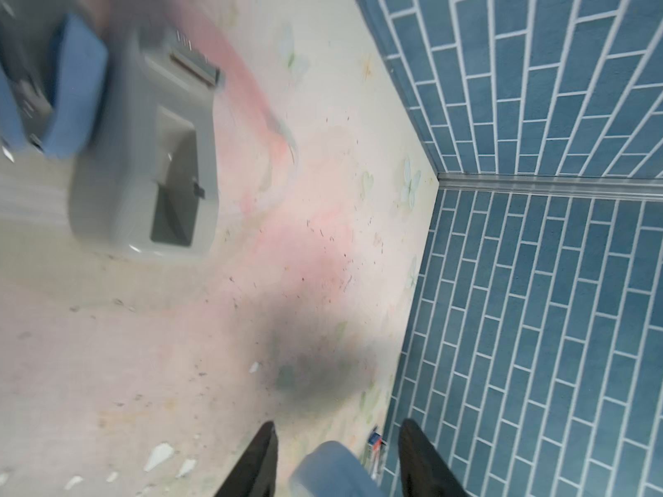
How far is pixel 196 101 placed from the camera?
17.5cm

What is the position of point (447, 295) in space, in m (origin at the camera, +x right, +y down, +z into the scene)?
(0.321, 0.124, 0.754)

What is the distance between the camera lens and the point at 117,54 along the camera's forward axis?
146 millimetres

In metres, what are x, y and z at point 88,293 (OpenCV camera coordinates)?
(-0.146, 0.025, 0.168)

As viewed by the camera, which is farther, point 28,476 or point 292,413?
point 292,413

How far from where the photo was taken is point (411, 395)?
2.484 ft

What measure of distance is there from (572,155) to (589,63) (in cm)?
25.1

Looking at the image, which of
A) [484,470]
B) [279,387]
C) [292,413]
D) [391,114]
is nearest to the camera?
[279,387]

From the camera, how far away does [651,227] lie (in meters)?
0.56

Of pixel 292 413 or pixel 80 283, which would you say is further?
pixel 292 413

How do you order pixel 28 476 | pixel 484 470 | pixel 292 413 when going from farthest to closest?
pixel 484 470, pixel 292 413, pixel 28 476

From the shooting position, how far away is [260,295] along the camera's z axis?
284 mm

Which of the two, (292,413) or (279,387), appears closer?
(279,387)

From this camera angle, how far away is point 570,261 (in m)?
0.62

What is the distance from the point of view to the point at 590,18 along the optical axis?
0.32 metres

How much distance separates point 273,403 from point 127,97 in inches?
12.14

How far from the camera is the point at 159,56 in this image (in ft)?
0.50

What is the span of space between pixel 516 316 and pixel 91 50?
0.80 meters

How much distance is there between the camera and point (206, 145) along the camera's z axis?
177 millimetres

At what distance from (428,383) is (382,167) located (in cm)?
57.6

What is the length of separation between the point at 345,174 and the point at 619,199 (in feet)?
2.12

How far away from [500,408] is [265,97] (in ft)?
2.55

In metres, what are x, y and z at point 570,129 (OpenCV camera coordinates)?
(0.420, -0.193, 0.489)
